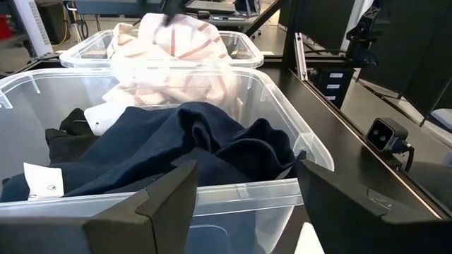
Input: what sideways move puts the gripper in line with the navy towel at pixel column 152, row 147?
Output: left: 6.2 cm
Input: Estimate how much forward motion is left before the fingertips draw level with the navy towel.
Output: around 4.6 cm
